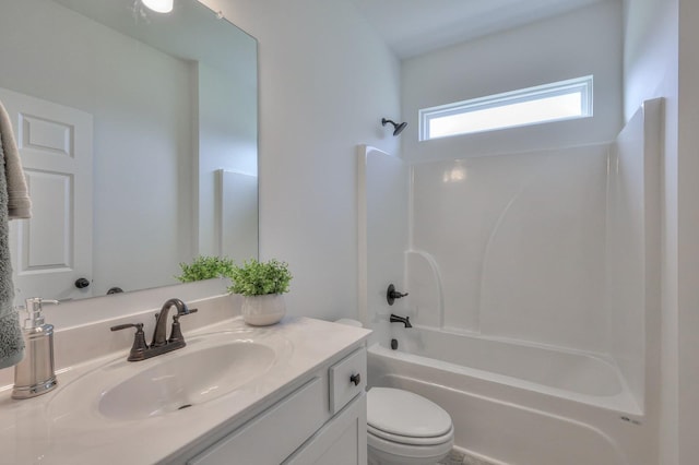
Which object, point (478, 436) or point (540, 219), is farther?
point (540, 219)

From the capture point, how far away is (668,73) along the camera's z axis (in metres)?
1.18

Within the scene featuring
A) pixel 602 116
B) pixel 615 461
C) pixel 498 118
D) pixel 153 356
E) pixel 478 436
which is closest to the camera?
pixel 153 356

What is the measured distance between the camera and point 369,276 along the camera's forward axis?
6.68ft

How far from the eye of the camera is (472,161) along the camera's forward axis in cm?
240

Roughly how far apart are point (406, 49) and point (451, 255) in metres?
1.74

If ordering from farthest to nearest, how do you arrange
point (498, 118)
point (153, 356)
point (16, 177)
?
point (498, 118) > point (153, 356) > point (16, 177)

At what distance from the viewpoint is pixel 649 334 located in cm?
129

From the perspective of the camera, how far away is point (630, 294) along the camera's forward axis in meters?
1.55

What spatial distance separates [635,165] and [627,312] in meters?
0.77

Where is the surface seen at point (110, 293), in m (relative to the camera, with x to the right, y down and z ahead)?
(-0.69, 0.17, 0.87)

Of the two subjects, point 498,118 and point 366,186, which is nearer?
point 366,186

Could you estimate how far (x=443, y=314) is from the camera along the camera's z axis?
8.13ft

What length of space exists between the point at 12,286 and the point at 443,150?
2.56 meters

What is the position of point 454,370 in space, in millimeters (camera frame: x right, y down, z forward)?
(577, 756, 1658)

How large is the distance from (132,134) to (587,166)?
254cm

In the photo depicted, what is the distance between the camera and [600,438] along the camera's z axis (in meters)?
1.36

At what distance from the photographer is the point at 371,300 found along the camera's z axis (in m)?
2.05

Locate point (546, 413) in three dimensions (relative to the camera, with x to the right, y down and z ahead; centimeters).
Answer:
(95, 87, 146)

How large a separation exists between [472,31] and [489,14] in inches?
7.3

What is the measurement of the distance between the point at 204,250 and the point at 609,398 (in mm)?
1930

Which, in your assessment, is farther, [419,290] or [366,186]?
[419,290]

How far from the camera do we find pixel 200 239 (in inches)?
44.1
